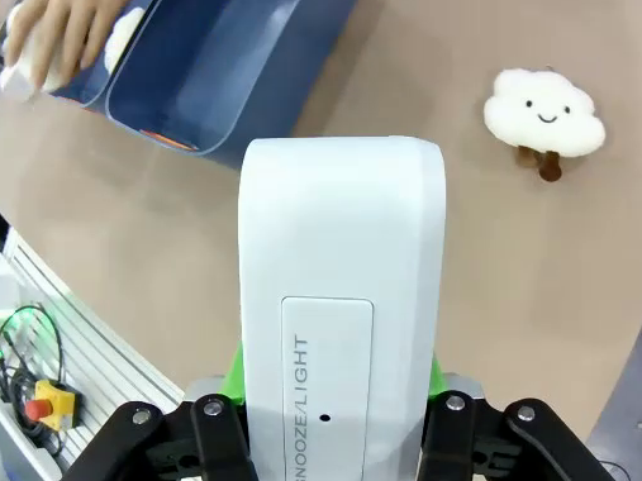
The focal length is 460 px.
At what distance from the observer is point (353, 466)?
0.11m

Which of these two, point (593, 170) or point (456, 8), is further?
point (456, 8)

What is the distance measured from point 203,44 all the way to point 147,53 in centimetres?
8.2

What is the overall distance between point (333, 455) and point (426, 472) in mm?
30

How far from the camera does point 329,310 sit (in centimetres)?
9.8

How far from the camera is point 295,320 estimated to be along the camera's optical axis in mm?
99

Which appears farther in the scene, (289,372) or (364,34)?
(364,34)

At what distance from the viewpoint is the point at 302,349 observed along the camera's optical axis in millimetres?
100

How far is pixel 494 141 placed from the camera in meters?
0.38

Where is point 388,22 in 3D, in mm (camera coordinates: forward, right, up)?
(441, 71, 229)

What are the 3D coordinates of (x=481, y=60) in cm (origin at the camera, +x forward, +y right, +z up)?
(39.4, 15.3, 17.0)

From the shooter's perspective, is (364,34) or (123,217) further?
(123,217)

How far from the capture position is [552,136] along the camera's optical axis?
1.059ft

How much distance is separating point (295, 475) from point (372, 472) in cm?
2.0

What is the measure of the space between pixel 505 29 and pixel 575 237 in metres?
0.21

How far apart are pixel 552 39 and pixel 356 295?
1.305 feet

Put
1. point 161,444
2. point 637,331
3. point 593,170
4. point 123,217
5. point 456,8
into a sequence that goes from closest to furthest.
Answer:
point 161,444 → point 637,331 → point 593,170 → point 456,8 → point 123,217

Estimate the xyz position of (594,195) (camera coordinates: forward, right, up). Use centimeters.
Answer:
(33.5, 22.8, 3.6)

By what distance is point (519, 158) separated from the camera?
1.191ft

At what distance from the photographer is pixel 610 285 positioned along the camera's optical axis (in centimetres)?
31.9

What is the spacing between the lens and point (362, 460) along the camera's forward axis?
0.10 meters

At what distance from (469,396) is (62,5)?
41.3cm

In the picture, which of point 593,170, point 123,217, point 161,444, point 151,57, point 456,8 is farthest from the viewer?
point 123,217
